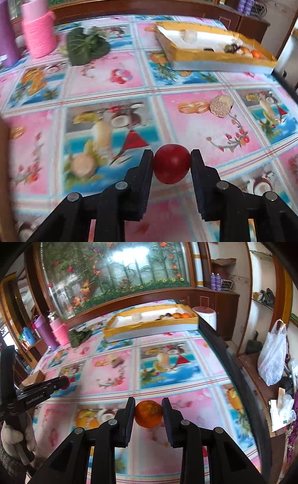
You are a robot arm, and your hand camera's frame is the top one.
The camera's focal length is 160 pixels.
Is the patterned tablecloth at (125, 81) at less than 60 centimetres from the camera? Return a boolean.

true

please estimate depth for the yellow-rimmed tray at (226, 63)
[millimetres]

288 millimetres from the camera.

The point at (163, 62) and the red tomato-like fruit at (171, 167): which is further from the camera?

The point at (163, 62) is the more distant one.

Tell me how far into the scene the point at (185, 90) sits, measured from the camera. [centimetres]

Around 26 centimetres.

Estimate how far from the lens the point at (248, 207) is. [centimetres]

I'd estimate 6 centimetres.

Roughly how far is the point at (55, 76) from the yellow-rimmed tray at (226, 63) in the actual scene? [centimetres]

Straight line: 34 centimetres.

